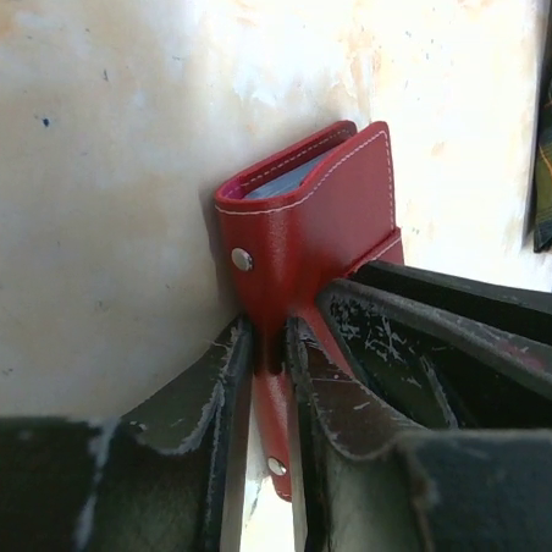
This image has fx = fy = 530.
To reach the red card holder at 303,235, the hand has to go right.
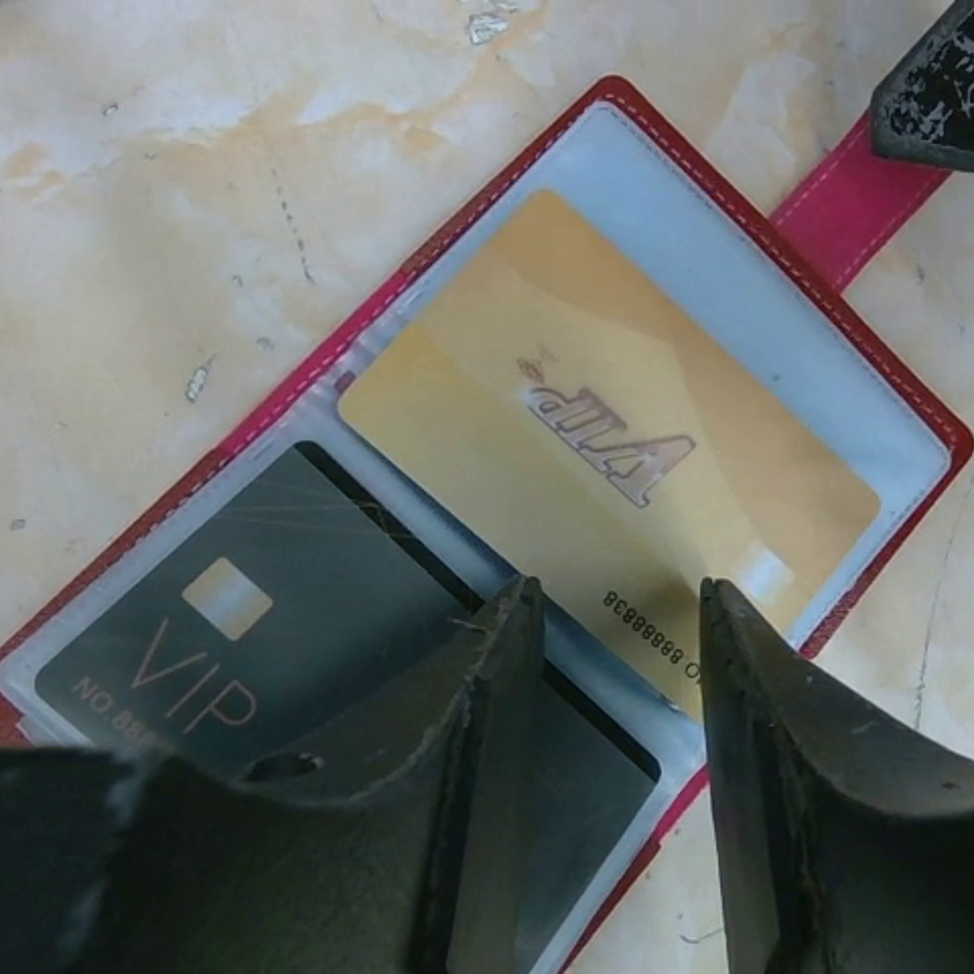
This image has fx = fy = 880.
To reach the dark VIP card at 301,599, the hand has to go left.
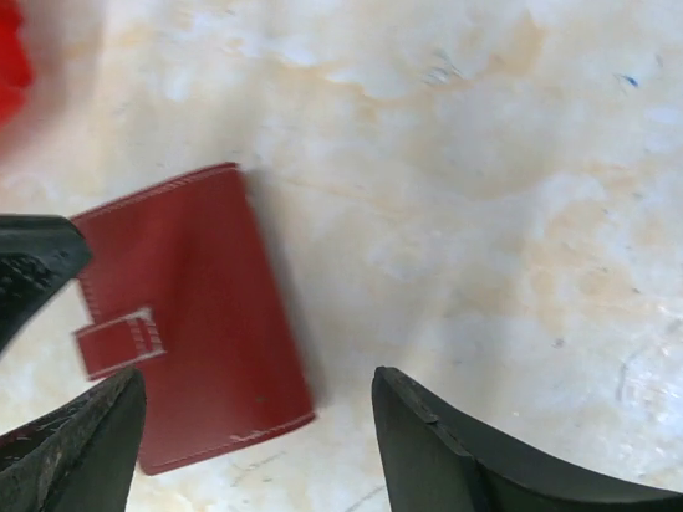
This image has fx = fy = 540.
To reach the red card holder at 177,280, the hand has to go left.
